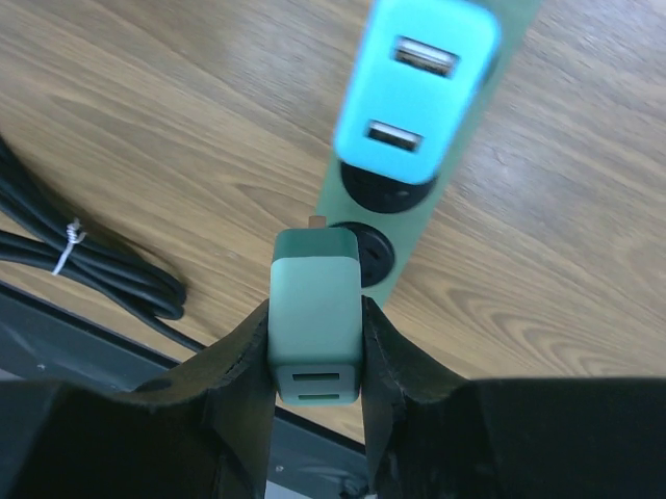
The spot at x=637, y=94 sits 14.4cm from the camera.
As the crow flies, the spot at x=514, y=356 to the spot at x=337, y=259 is 17.1cm.
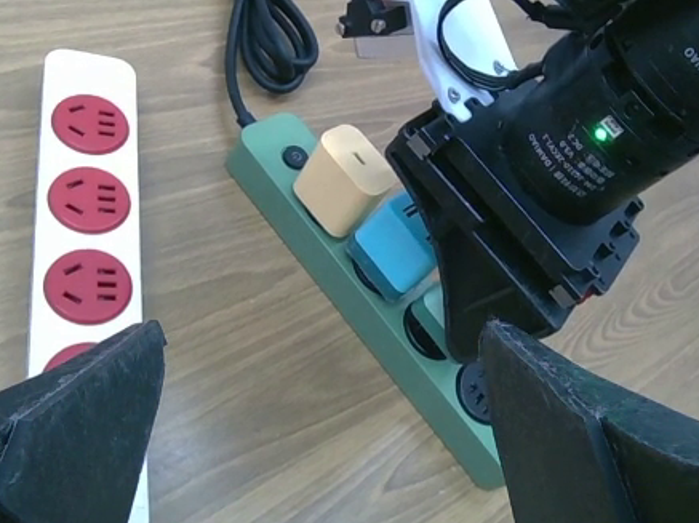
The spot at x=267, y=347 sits 33.1cm from the camera.
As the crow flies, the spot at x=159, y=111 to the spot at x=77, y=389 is 29.7cm.
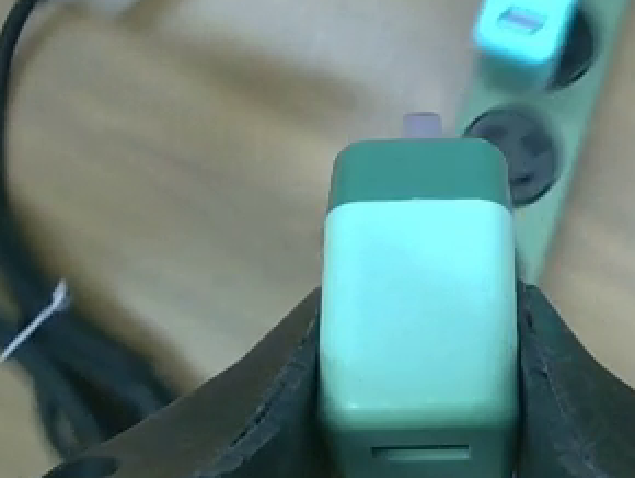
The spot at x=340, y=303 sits 11.7cm from the camera.
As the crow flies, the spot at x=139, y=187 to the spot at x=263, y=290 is 6.8cm.
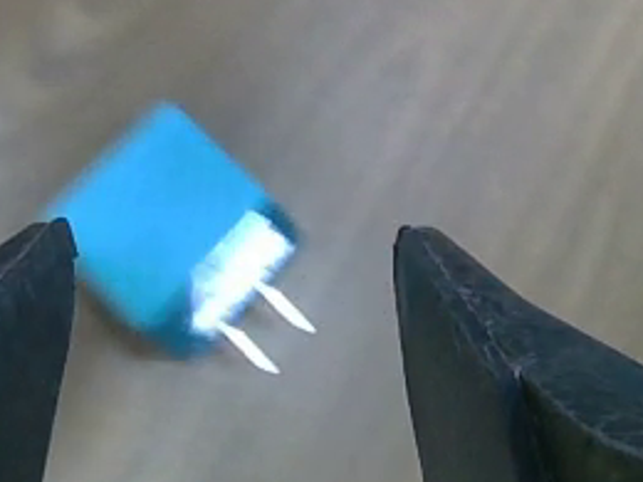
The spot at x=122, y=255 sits 20.5cm from the camera.
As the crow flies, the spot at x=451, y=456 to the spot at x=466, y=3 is 18.3cm.
